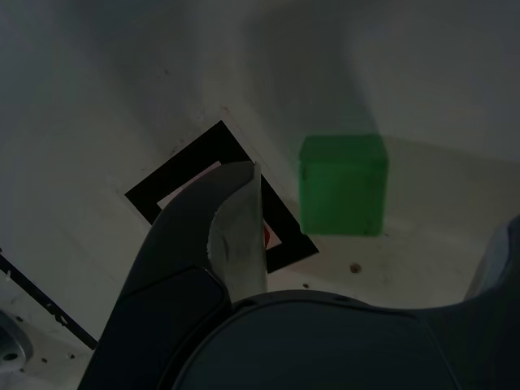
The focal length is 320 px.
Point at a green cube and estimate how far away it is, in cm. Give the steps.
Location: (344, 168)
Edge pixels: (299, 185), (385, 185)
Size in pixels = 385 − 299 = 86 px
Actual size ≈ 3.8 cm
Depth = focal length × actual size / size in pixels = 320 × 3.8 / 86 = 14.1 cm
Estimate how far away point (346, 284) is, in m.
0.219
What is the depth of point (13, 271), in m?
0.307
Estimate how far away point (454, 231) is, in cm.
18.2
